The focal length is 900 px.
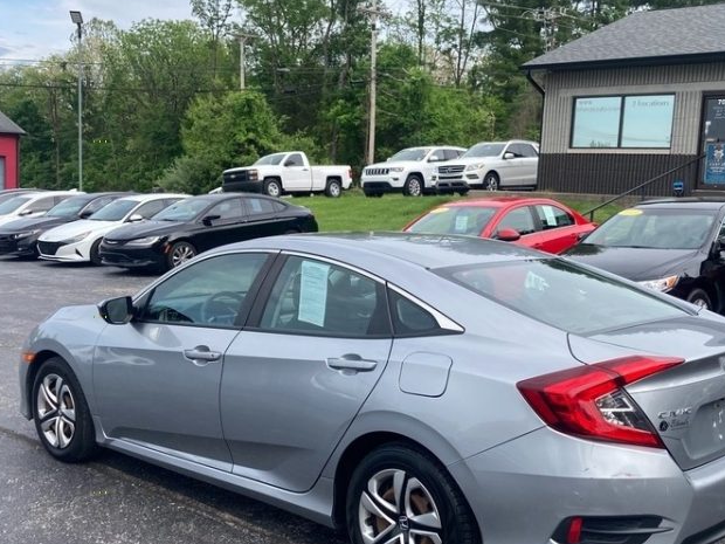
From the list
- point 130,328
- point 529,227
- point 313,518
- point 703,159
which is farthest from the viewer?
point 703,159

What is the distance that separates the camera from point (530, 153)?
1036 inches

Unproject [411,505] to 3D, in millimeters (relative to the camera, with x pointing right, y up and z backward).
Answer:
(193, -933, -3550)

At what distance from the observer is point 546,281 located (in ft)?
13.8

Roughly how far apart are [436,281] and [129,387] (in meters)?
2.01

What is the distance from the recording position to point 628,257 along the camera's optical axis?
9673 millimetres

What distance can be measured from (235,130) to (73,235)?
26035mm

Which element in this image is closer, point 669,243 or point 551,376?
point 551,376

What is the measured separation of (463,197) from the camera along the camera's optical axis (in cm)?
2443

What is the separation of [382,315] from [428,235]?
3.72ft

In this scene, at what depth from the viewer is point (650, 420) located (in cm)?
320

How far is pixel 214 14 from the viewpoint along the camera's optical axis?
67025 millimetres

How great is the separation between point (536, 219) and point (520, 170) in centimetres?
1331

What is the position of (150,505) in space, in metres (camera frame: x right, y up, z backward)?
(-1.13, -1.25, -4.84)

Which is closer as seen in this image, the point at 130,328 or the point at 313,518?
the point at 313,518

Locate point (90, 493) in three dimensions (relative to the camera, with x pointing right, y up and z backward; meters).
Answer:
(-1.51, -1.23, -5.05)

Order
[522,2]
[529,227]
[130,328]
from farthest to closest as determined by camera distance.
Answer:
[522,2]
[529,227]
[130,328]

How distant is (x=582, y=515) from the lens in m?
3.13

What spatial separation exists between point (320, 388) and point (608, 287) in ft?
5.00

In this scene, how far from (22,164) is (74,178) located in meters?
5.50

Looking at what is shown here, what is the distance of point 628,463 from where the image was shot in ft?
10.3

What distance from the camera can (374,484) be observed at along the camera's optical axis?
145 inches

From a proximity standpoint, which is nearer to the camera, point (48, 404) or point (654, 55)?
point (48, 404)
